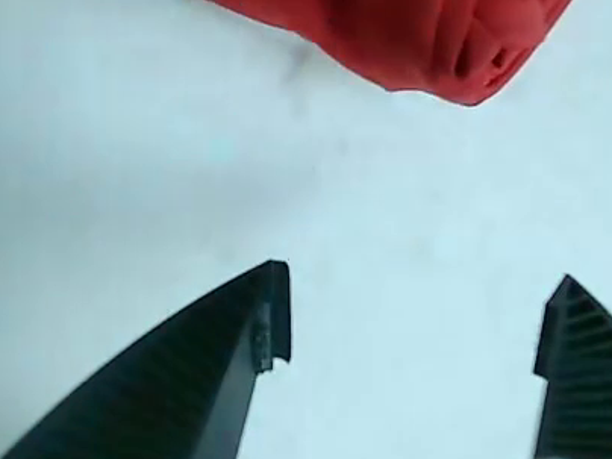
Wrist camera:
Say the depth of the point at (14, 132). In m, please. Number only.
0.180

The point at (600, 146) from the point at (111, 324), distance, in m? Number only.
0.146

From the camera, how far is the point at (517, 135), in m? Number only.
0.178

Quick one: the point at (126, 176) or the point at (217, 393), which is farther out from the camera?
point at (126, 176)

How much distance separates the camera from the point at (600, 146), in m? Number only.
0.179

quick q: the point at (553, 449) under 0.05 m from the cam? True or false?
False

